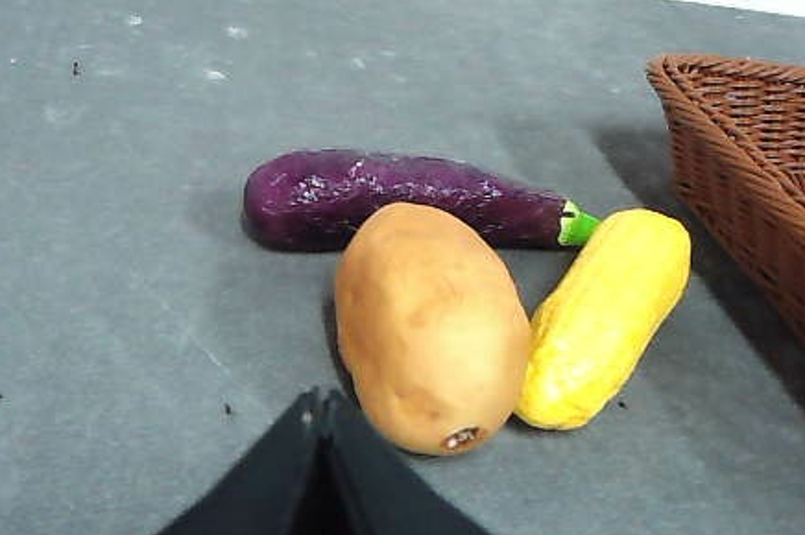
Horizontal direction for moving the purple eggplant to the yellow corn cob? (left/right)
right
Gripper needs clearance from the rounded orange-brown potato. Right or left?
left
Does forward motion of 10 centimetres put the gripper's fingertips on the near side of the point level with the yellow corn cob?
Yes
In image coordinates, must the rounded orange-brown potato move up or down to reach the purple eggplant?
up
